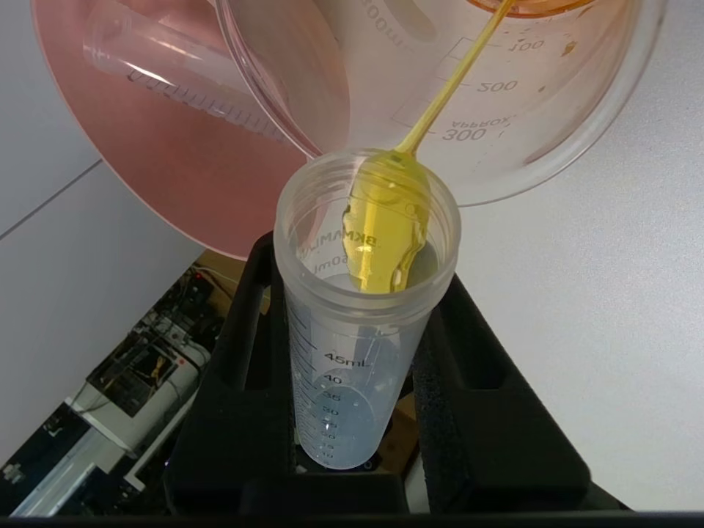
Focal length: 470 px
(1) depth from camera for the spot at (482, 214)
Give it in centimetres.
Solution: Maybe 25.0 cm.
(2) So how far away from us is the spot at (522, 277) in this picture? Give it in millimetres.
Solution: It's about 267 mm away.
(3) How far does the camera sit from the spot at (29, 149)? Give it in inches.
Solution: Roughly 12.1 in from the viewpoint.
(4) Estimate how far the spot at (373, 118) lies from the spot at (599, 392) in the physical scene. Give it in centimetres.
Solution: About 21.5 cm.
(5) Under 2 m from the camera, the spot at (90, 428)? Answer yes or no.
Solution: No.
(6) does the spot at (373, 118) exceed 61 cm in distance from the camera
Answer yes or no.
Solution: No.
